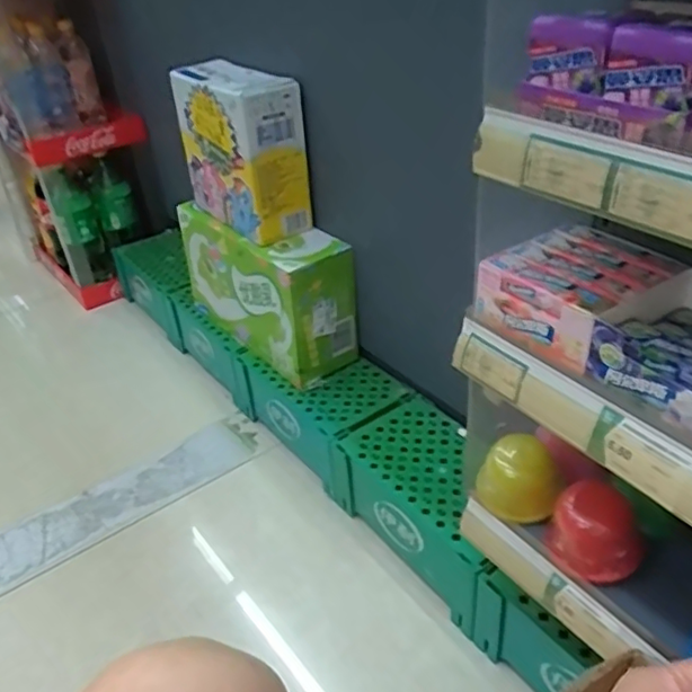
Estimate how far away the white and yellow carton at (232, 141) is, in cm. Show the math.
Edge pixels: (227, 60), (264, 245)
Physical span ≈ 28.2 cm
Apparent span = sqrt((264 - 227)^2 + (245 - 60)^2) = 189 px
Focal length ≈ 670 px
Distance from the camera = focal length * physical span / apparent span = 670 * 28.2 / 189 = 100.0 cm
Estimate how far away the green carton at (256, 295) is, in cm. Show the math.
Edge pixels: (177, 207), (357, 356)
Physical span ≈ 38.2 cm
Apparent span = sqrt((357 - 177)^2 + (356 - 207)^2) = 234 px
Distance from the camera = focal length * physical span / apparent span = 670 * 38.2 / 234 = 109.4 cm
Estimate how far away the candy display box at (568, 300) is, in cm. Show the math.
Edge pixels: (476, 309), (686, 268)
Physical span ≈ 17.5 cm
Apparent span = sqrt((686 - 476)^2 + (309 - 268)^2) = 214 px
Distance from the camera = focal length * physical span / apparent span = 670 * 17.5 / 214 = 54.8 cm
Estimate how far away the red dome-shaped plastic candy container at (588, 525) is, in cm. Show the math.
Edge pixels: (594, 480), (594, 584)
Physical span ≈ 9.2 cm
Apparent span = 584 - 480 = 104 px
Distance from the camera = focal length * physical span / apparent span = 670 * 9.2 / 104 = 59.3 cm
